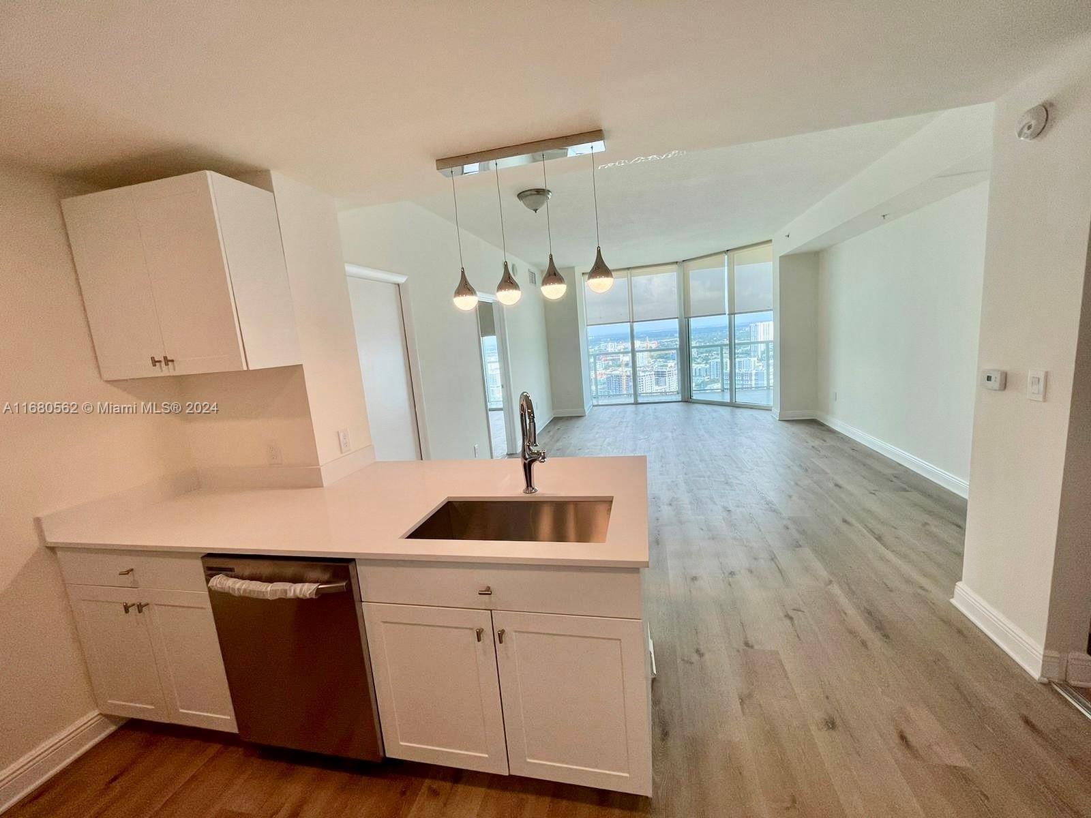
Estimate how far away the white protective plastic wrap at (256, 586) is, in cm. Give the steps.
Opposite edges: (207, 584), (317, 594)
True size ≈ 36.4 cm
Size in the image = sqrt((317 - 207)^2 + (594 - 584)^2) = 110 px
Focal length ≈ 450 px
Depth = focal length * true size / size in the image = 450 * 36.4 / 110 = 148.9 cm
